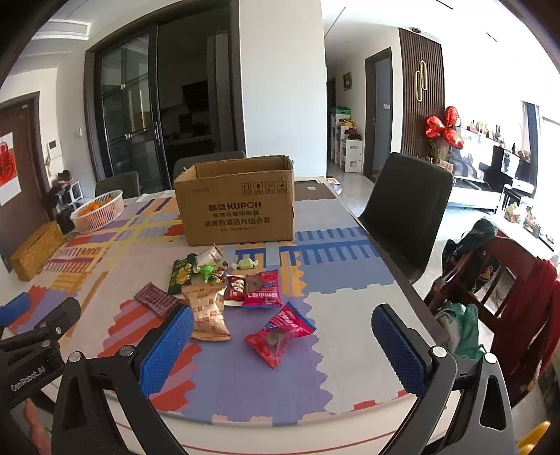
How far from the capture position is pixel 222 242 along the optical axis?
0.45m

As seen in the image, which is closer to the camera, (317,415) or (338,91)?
(317,415)

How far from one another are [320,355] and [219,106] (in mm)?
1818

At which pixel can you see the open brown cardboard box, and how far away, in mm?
[236, 205], 402 mm

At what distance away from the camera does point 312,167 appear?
5.214ft

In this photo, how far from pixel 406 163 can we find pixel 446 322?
2.066 feet

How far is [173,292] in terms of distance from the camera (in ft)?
1.08

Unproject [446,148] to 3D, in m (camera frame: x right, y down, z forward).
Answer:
(2.036, -1.154, 1.930)

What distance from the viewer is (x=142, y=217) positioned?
61.7 centimetres

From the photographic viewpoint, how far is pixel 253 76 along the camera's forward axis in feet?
3.88

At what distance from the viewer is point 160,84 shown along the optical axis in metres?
1.35

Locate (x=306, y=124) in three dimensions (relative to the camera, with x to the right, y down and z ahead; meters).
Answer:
(0.170, -0.853, 1.403)

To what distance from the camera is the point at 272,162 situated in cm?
49.8

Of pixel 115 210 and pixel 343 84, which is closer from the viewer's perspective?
pixel 115 210

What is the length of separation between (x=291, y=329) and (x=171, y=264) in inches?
11.49

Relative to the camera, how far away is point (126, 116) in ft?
4.30

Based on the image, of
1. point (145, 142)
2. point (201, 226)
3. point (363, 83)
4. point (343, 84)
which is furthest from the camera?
point (343, 84)

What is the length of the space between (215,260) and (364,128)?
370.9cm
